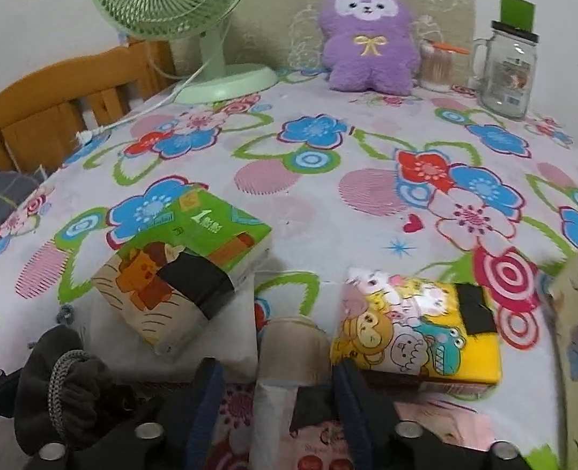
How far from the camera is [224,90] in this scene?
443 mm

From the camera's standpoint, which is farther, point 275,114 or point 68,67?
point 68,67

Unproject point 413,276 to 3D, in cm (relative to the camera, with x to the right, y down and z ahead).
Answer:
(7.1, 2.2, 17.9)

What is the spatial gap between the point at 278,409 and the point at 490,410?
0.099 m

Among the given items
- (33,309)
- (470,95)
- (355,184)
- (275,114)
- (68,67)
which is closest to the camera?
(33,309)

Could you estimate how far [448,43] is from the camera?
46.0 centimetres

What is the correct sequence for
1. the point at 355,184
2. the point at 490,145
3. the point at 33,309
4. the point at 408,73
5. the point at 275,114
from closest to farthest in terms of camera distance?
the point at 33,309 → the point at 355,184 → the point at 490,145 → the point at 275,114 → the point at 408,73

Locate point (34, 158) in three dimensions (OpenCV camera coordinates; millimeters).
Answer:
(-757, -266, 765)

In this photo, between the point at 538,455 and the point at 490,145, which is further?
the point at 490,145

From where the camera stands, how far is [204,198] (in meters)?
0.155

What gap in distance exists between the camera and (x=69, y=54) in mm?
572

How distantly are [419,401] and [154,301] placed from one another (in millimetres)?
119

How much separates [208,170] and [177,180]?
0.028m

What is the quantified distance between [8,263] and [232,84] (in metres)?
0.371

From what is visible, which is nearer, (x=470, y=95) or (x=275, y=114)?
(x=275, y=114)

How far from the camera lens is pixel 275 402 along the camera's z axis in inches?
4.38

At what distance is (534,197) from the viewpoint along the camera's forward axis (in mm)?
236

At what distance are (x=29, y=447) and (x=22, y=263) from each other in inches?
7.62

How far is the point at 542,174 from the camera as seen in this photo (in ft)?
0.876

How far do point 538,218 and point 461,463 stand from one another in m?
0.236

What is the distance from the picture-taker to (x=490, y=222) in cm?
21.2

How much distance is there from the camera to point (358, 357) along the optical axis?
4.70 inches

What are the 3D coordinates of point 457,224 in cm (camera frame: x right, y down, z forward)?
(11.8, -1.1, 21.1)
